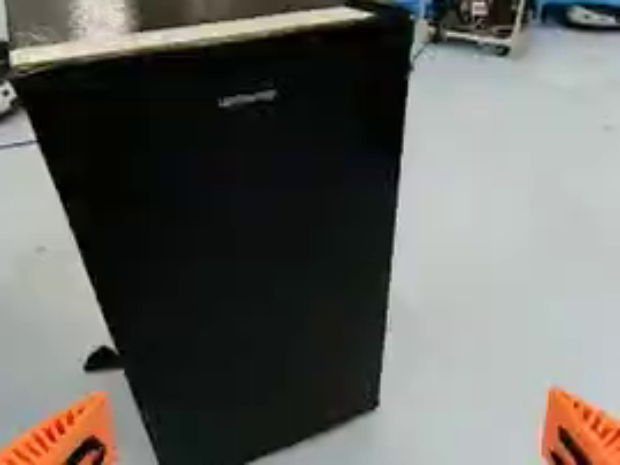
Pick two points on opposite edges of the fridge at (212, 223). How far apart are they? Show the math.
Actual size ≈ 44.0 cm
Opposite edges: (75, 236), (394, 206)
Size in pixels = √((394 - 75)² + (236 - 206)²) = 320 px
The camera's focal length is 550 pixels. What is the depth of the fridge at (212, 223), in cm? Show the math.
Distance from the camera = focal length × actual size / size in pixels = 550 × 44.0 / 320 = 75.6 cm
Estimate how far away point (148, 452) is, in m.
1.091
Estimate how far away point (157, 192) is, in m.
0.650
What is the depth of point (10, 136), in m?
2.174
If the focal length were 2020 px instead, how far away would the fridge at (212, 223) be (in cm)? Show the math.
Distance from the camera = focal length × actual size / size in pixels = 2020 × 44.0 / 320 = 277.8 cm
